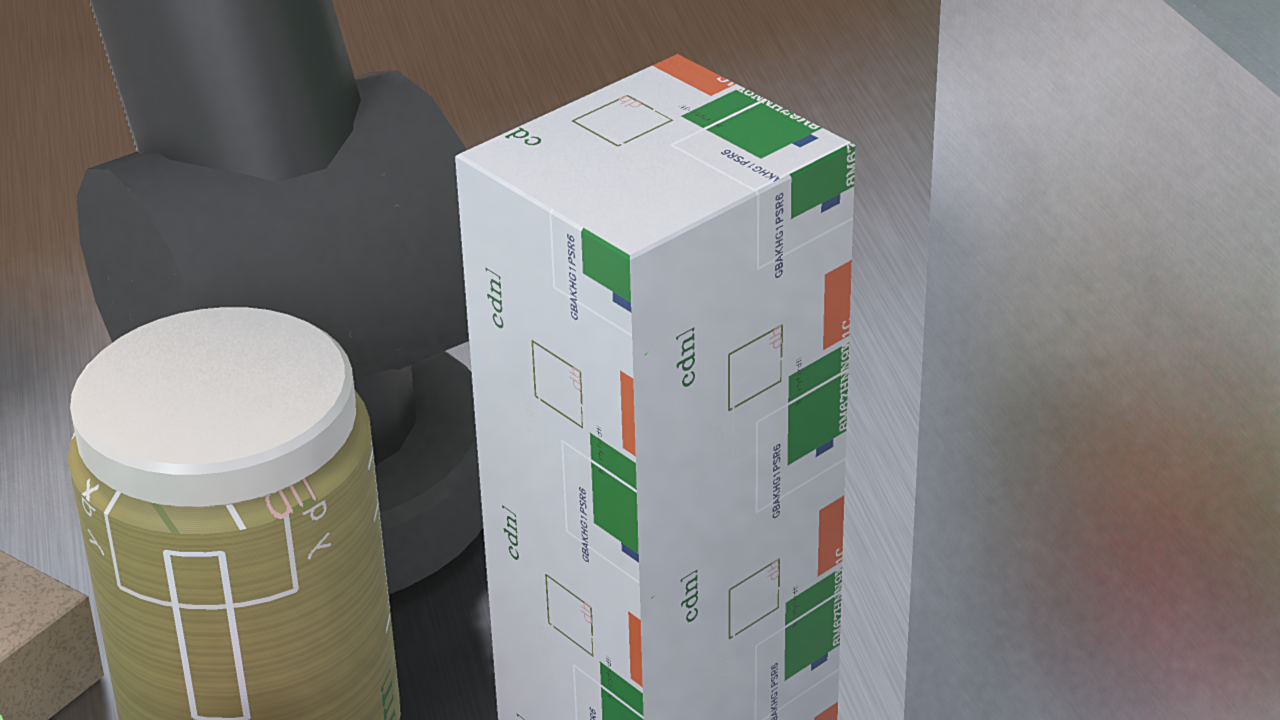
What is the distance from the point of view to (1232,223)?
0.427 metres

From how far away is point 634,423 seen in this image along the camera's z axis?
0.623 m

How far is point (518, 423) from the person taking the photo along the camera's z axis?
667mm

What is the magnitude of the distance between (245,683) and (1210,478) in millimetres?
349

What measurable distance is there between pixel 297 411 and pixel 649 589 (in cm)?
11.5

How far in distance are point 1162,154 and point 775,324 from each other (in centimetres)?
21.0

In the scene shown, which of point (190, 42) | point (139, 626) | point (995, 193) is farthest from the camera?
point (190, 42)

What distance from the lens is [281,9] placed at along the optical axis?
2.545 feet

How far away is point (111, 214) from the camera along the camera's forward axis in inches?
31.28

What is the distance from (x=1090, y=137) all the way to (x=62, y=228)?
651 millimetres

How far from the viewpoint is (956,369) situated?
55.3cm

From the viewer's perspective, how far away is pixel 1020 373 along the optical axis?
0.521 m

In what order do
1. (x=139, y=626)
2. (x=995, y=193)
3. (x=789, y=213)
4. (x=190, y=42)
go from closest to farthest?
(x=995, y=193)
(x=789, y=213)
(x=139, y=626)
(x=190, y=42)

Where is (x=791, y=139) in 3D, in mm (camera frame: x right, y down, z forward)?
(38, -56, 637)

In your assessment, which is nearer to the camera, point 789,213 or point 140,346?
point 789,213

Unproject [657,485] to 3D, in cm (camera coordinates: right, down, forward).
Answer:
(0.4, 3.2, 64.0)

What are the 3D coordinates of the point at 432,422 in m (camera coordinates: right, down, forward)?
(-0.071, 0.021, 0.862)

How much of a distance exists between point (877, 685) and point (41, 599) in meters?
0.266

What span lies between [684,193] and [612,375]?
1.90 inches

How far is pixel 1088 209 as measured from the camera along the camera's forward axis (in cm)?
47.6

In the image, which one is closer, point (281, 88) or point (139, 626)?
point (139, 626)

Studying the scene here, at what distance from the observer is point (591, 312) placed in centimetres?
61.7

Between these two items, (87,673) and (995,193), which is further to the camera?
(87,673)
